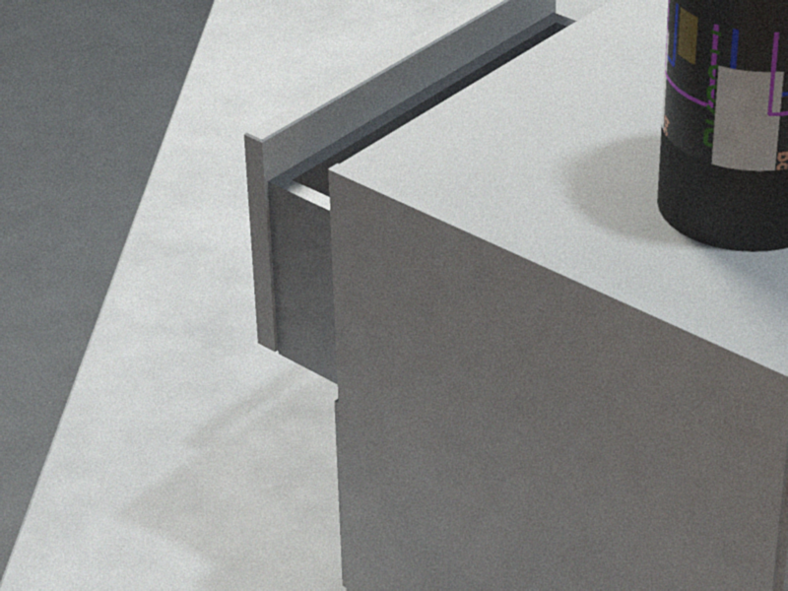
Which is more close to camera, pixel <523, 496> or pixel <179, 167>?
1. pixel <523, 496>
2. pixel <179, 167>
1

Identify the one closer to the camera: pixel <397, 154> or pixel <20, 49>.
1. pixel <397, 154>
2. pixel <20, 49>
1

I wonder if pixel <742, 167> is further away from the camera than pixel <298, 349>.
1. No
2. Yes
1

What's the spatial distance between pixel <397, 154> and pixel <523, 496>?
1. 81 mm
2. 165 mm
2

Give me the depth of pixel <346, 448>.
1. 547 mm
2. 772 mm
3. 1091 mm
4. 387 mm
3

